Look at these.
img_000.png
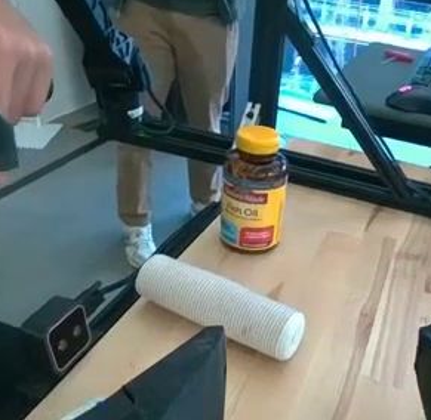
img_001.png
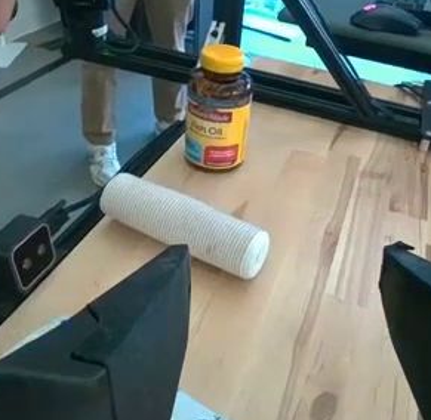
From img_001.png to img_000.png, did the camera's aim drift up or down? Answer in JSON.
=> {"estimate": "up"}
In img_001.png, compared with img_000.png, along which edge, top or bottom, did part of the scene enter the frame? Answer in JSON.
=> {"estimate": "bottom"}
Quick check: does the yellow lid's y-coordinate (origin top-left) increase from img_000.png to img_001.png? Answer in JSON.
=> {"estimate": "no"}
